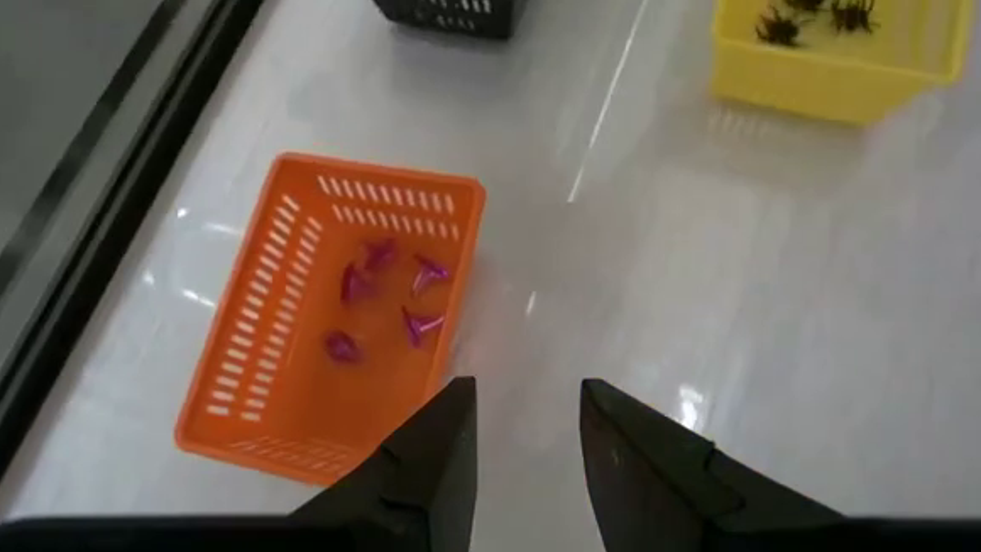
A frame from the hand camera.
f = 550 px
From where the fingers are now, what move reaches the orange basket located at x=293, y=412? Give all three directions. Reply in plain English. Move the gripper 11.2 centimetres to the left, 10.0 centimetres down and 16.3 centimetres forward.
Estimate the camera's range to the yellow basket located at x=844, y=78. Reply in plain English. 26.8 centimetres or so.
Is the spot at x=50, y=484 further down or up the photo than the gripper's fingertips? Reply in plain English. The spot at x=50, y=484 is further down in the photo.
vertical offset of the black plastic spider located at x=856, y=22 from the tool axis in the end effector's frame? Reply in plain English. The TCP, moving up or down in the tool frame to center on the black plastic spider located at x=856, y=22, needs to go 10.4 centimetres up.
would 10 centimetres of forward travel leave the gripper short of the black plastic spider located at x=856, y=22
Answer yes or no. yes
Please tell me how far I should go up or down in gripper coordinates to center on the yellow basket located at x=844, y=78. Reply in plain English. The up/down offset of the yellow basket located at x=844, y=78 from the tool axis, in the gripper frame, is 7.0 centimetres up.
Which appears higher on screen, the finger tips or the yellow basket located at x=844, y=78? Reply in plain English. The yellow basket located at x=844, y=78 is higher in the frame.
